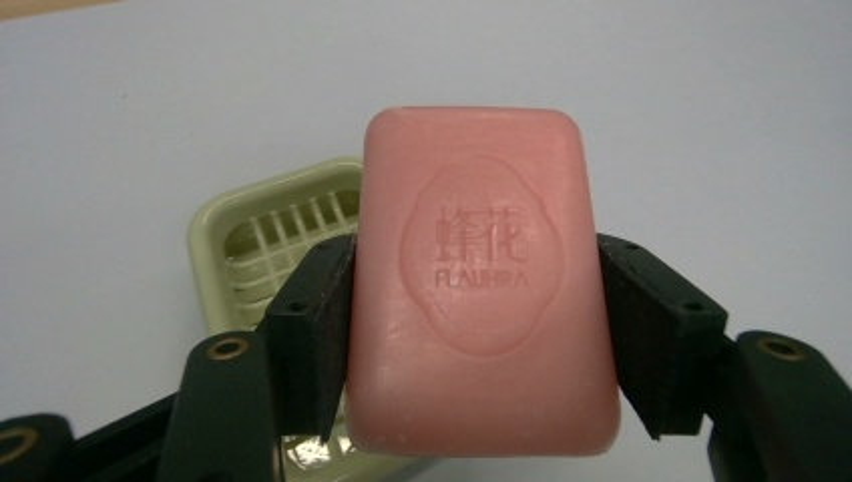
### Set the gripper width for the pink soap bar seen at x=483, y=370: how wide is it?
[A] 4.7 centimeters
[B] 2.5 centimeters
[A] 4.7 centimeters

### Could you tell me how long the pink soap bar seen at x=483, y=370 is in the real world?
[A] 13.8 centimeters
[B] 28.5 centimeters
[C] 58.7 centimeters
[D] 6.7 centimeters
[D] 6.7 centimeters

